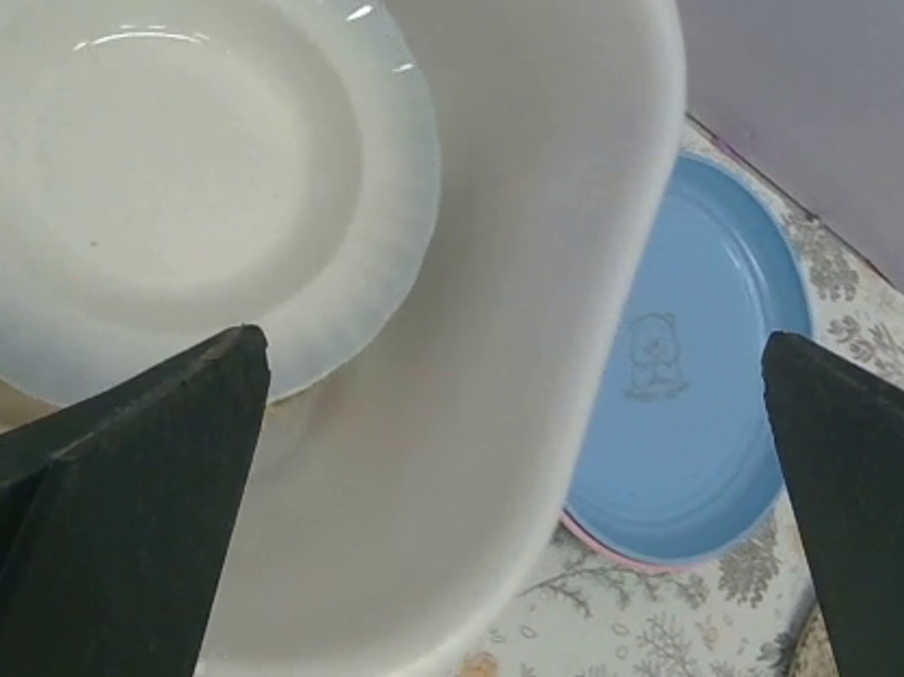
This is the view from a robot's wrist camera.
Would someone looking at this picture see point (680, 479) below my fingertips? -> yes
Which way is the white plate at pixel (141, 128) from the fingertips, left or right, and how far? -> 13.6 cm left
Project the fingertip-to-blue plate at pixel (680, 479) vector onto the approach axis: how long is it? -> 10.5 cm
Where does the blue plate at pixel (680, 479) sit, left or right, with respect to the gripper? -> right
